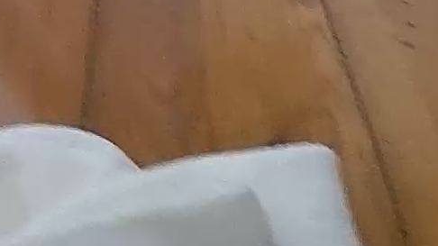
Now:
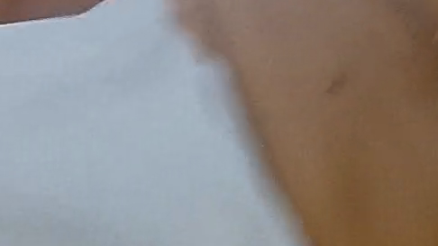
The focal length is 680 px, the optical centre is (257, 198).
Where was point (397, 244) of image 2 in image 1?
out of view
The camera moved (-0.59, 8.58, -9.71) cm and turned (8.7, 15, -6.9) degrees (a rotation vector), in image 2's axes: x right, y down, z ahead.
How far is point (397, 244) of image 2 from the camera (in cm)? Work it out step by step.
Match in image 1: out of view, so can't triangulate
Depth ≈ 28.0 cm
